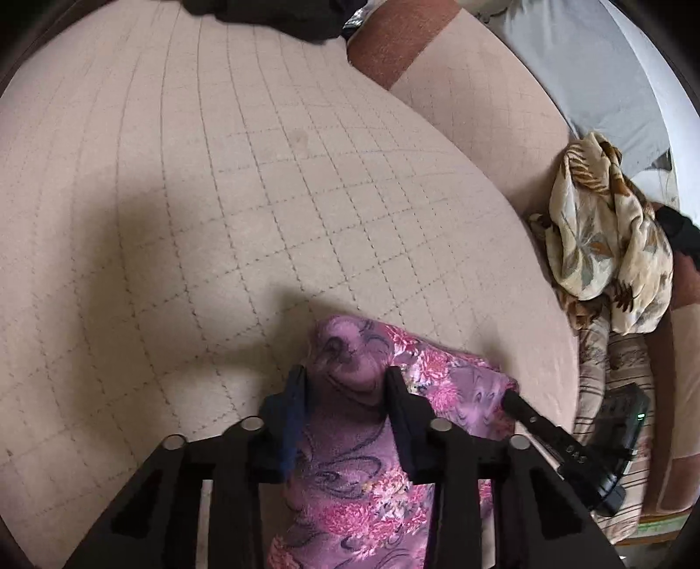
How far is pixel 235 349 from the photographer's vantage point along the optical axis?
0.136m

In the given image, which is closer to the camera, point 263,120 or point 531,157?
point 263,120

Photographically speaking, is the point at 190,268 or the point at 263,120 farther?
the point at 263,120

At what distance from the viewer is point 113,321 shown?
0.338 ft

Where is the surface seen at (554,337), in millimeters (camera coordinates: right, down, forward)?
(397, 68, 393)

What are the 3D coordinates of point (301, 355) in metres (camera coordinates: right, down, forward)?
(-0.026, 0.032, 0.155)

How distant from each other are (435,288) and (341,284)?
0.094 metres

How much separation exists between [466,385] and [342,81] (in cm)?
34.3

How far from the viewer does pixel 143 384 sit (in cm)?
10.5

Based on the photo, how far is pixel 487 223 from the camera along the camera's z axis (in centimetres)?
32.4

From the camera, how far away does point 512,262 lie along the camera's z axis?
340mm

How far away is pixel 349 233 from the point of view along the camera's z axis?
0.631ft

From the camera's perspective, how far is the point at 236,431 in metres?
0.072

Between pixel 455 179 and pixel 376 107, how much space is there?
5.38 inches

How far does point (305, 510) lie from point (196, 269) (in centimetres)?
13.9

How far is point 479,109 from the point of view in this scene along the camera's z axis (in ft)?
1.002

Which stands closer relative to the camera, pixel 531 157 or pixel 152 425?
pixel 152 425
